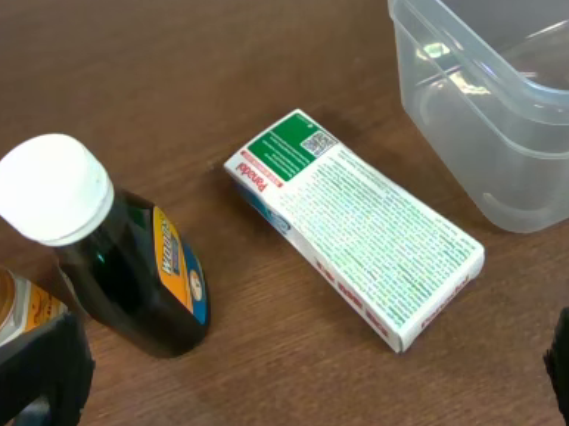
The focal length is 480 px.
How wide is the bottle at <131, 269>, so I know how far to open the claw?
Best guess: 0.041 meters.
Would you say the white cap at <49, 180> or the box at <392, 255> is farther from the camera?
I'd go with the box.
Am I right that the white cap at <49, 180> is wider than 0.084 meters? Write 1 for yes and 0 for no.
0
